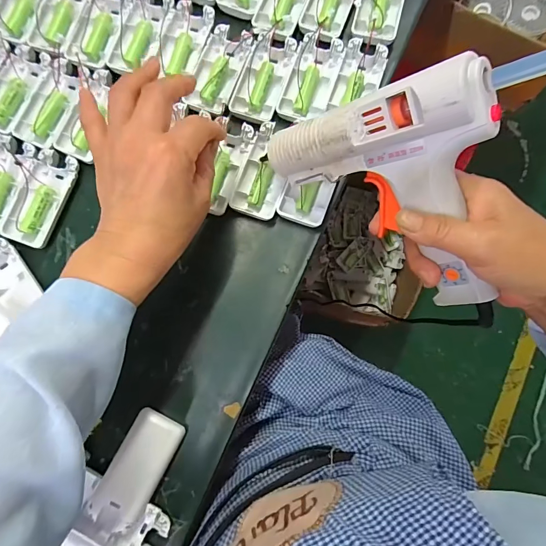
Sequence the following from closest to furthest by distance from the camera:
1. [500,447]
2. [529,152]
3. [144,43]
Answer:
[144,43] < [500,447] < [529,152]

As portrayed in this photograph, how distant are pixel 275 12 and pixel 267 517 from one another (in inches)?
18.48

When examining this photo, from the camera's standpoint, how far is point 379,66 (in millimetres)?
379

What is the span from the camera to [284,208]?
1.183ft

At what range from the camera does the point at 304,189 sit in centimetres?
35.5

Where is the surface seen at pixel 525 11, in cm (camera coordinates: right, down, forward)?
(43.9, -45.4, 64.8)

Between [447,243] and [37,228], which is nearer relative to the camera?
[447,243]

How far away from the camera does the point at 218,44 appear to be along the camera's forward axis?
38.8 centimetres

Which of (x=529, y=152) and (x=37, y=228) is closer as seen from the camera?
(x=37, y=228)

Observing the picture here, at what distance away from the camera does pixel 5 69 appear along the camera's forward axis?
0.38m

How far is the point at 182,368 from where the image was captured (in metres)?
0.35

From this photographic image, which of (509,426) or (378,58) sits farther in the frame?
(509,426)

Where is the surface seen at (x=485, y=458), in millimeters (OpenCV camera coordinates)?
(562, 490, 985)

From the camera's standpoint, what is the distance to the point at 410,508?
9.07 inches

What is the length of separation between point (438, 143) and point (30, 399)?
28.7 centimetres

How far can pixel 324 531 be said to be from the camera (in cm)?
23.2

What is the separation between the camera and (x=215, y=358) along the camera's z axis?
1.139 ft

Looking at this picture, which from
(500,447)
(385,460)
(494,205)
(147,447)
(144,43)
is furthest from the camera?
(500,447)

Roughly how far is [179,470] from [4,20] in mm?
479

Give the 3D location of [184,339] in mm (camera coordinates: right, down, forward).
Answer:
(-83, 63, 350)

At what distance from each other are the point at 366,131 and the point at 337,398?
0.999 ft

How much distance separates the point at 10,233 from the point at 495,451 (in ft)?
3.82

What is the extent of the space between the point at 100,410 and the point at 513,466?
1139 millimetres
